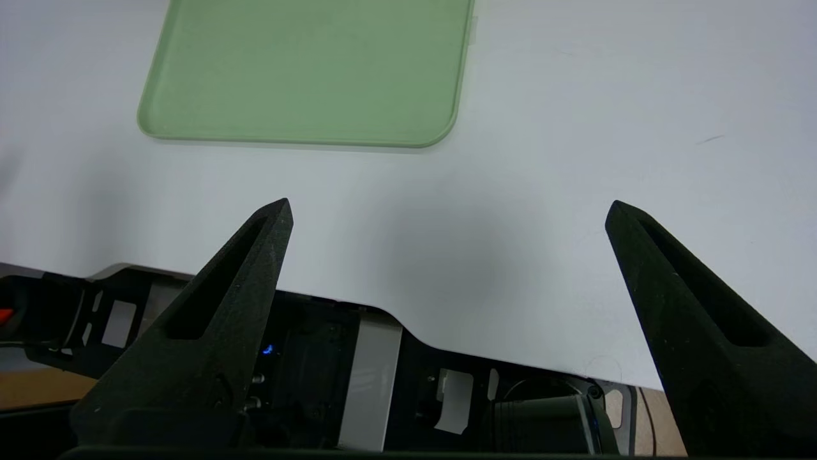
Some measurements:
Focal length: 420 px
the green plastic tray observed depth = 41.1 cm
